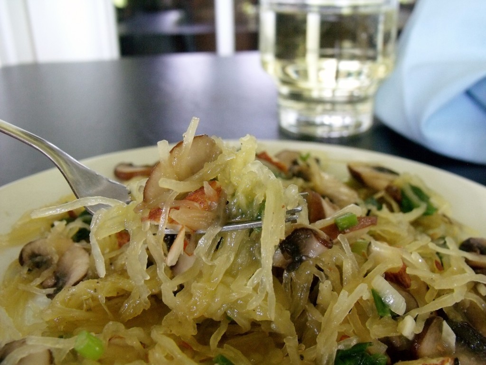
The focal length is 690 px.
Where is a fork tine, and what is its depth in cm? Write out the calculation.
Position in the image: (243, 223)
Edges: (163, 232), (301, 210)
Apparent size = sqrt((301 - 163)^2 + (232 - 210)^2) = 140 px
Actual size: about 4.6 cm
Depth = focal length * actual size / apparent size = 690 * 4.6 / 140 = 22.7 cm
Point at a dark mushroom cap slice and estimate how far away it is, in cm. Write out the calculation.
Position in the image: (69, 268)
Edges: (54, 294), (85, 250)
Apparent size = sqrt((85 - 54)^2 + (294 - 250)^2) = 54 px
Actual size: about 2.0 cm
Depth = focal length * actual size / apparent size = 690 * 2.0 / 54 = 25.6 cm
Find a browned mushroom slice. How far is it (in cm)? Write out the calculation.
Position in the image: (180, 170)
Edges: (143, 194), (214, 141)
Apparent size = sqrt((214 - 143)^2 + (194 - 141)^2) = 89 px
Actual size: about 3.0 cm
Depth = focal length * actual size / apparent size = 690 * 3.0 / 89 = 23.3 cm
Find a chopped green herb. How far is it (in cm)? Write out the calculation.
Position in the image: (411, 201)
Edges: (401, 196), (436, 208)
Apparent size = sqrt((436 - 401)^2 + (208 - 196)^2) = 37 px
Actual size: about 1.6 cm
Depth = focal length * actual size / apparent size = 690 * 1.6 / 37 = 29.8 cm
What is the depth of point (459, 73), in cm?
38.7
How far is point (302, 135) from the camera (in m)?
0.430
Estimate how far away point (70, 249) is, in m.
0.258
